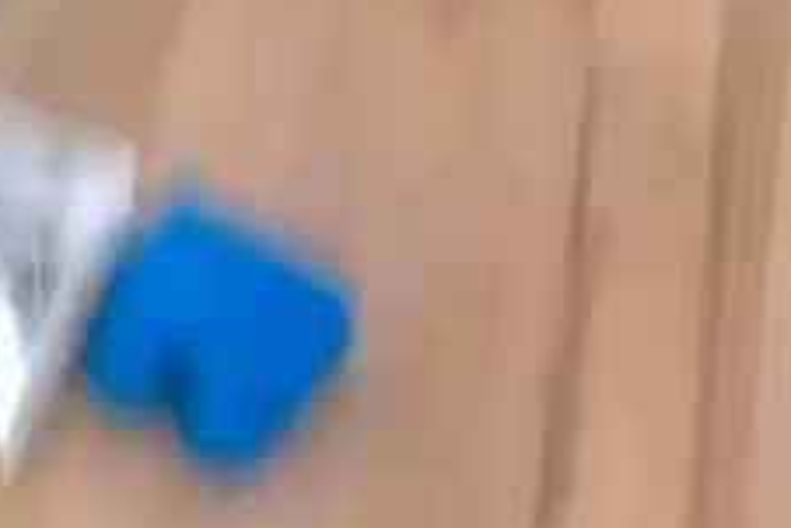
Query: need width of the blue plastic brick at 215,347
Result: The blue plastic brick at 215,347 has a width of 6.4 centimeters.
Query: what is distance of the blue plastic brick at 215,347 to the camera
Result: The z-distance from the camera to the blue plastic brick at 215,347 is 31.0 centimeters.
